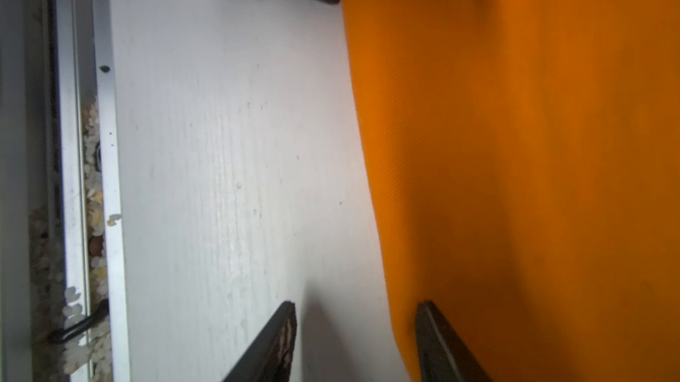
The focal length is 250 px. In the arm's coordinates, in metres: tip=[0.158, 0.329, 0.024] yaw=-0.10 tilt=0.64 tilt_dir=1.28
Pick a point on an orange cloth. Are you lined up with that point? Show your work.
Orange cloth: pixel (531, 61)
Where the gripper would land if it went straight down: (350, 299)
Offset right in the picture ≈ 0.079 m
Offset up in the picture ≈ 0.098 m
Picture right, in the arm's axes = (cos(yaw), sin(yaw)) = (cos(-0.10), sin(-0.10)) = (0.995, -0.100)
Picture up, in the arm's axes = (-sin(yaw), cos(yaw)) = (0.100, 0.995)
Move = offset right · picture right + offset up · picture up = 0.079 · (0.995, -0.100) + 0.098 · (0.100, 0.995) = (0.088, 0.090) m
New position = tip + move = (0.158, 0.329) + (0.088, 0.090) = (0.246, 0.419) m
Length of the move = √(0.088² + 0.090²) = 0.126 m
Lined up (within 0.02 m)? 0.126 ≥ 0.02, so no
